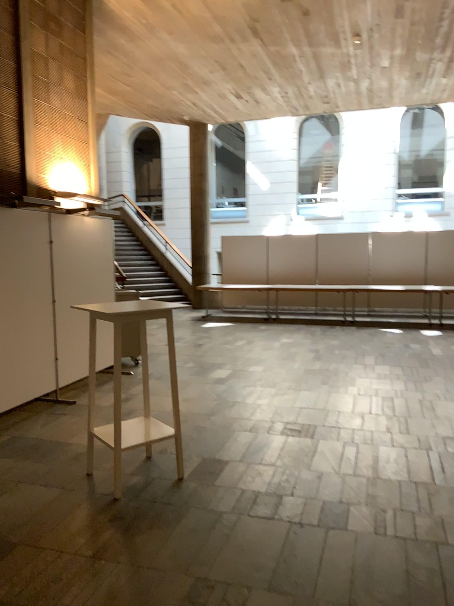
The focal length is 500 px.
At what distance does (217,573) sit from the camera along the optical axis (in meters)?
2.40

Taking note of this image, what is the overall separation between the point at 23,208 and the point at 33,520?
284 cm

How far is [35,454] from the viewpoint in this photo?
3811 mm

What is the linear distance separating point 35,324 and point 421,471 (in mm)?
3587

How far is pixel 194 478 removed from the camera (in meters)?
3.40

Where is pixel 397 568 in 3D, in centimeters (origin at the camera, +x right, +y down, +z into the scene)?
(83, 131, 243)

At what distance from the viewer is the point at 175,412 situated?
3.41 metres

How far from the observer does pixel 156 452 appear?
12.4 feet

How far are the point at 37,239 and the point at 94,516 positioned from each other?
285 centimetres

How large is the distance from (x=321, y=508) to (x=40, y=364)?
314 centimetres

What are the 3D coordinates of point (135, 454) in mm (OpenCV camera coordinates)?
(-676, 1171, 3736)

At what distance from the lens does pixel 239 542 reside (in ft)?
8.71

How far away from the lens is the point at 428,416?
453 centimetres

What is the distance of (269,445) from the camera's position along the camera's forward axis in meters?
3.96

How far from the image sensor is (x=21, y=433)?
427 centimetres

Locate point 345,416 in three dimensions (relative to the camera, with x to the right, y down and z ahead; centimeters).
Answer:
(108, 109, 458)

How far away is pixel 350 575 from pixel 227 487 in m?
1.06
